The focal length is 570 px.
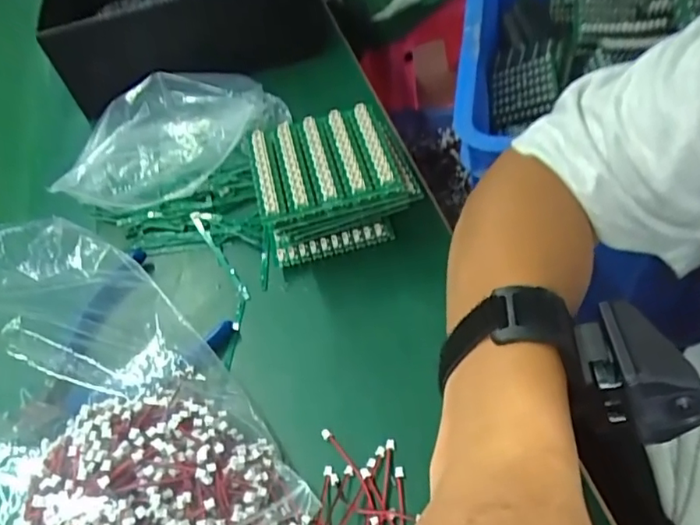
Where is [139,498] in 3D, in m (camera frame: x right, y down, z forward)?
(-0.099, 0.111, 0.268)

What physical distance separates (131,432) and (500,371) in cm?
18.4

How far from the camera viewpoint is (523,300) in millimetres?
247

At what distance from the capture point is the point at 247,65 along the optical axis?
65.6cm

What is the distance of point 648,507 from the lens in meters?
0.39

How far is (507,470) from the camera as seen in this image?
18.8cm

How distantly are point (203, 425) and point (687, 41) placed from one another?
31.3cm

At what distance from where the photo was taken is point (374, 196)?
35.2cm

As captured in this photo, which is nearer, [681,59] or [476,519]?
[476,519]

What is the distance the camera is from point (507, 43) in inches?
33.77

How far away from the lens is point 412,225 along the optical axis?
0.39 metres

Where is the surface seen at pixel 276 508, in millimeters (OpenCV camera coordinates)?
(-37, 123, 286)

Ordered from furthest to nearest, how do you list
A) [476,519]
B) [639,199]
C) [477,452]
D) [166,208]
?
1. [166,208]
2. [639,199]
3. [477,452]
4. [476,519]

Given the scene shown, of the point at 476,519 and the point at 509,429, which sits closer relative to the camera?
the point at 476,519

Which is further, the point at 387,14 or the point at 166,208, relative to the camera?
the point at 387,14

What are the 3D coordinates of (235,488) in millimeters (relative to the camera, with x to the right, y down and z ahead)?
(-57, 112, 283)

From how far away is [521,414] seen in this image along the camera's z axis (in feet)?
0.67

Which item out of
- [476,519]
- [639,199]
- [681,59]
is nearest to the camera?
[476,519]

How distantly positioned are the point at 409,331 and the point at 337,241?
7.6 centimetres

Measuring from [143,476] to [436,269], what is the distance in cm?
21.1

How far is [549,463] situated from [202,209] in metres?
0.32

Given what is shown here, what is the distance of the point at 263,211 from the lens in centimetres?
35.5

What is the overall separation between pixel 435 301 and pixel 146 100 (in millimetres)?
271
